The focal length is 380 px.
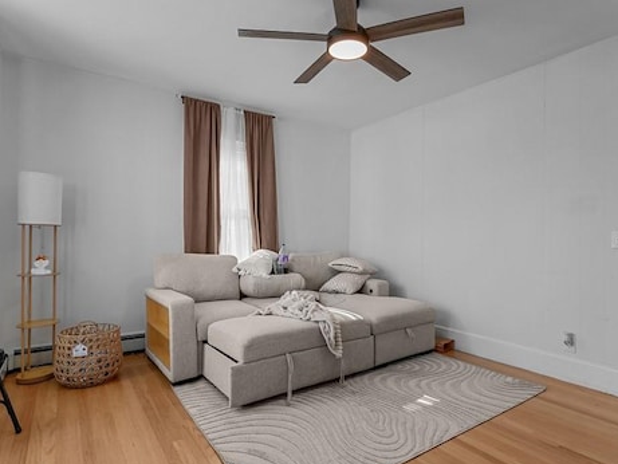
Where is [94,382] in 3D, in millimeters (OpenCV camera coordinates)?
(-1553, 1095, 2712)

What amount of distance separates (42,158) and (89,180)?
375 millimetres

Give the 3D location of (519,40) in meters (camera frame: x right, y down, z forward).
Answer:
(1.54, -1.39, 2.80)

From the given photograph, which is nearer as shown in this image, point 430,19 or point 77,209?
point 430,19

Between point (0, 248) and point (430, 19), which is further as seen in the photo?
point (0, 248)

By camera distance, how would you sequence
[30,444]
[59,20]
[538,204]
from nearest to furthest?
[30,444] → [59,20] → [538,204]

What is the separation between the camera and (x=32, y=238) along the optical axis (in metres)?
3.15

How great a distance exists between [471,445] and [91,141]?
373 centimetres

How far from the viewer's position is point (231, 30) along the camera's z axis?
2693 mm

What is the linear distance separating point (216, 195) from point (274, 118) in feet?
4.05

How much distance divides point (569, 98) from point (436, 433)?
2706 mm

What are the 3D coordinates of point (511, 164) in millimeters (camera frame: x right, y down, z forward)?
(1794, -595, 3358)

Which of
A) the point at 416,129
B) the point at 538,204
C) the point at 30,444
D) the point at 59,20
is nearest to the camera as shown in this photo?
the point at 30,444

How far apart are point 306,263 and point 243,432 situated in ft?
7.53

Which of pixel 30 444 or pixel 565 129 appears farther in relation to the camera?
pixel 565 129

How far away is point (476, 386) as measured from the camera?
9.00 ft

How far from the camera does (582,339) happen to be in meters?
2.85

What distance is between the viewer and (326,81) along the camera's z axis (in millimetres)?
3527

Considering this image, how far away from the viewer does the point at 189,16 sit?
2.54 metres

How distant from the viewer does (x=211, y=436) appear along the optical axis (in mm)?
2039

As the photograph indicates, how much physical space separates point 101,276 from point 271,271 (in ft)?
5.14

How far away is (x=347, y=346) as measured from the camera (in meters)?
2.86

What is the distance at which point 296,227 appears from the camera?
470cm
